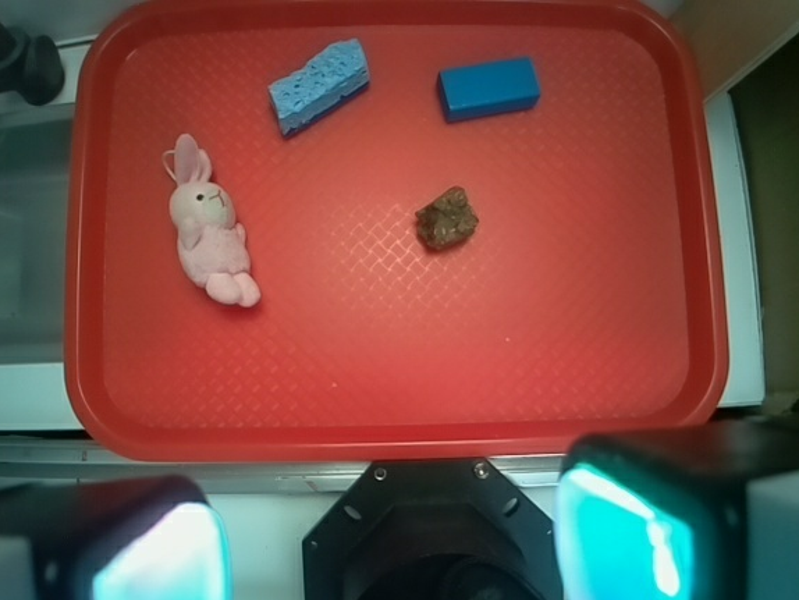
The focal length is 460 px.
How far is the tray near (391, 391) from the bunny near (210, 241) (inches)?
5.5 in
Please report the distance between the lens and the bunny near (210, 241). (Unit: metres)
0.265 m
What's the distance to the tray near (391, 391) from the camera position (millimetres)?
285 mm
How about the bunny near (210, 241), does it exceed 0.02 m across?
Yep
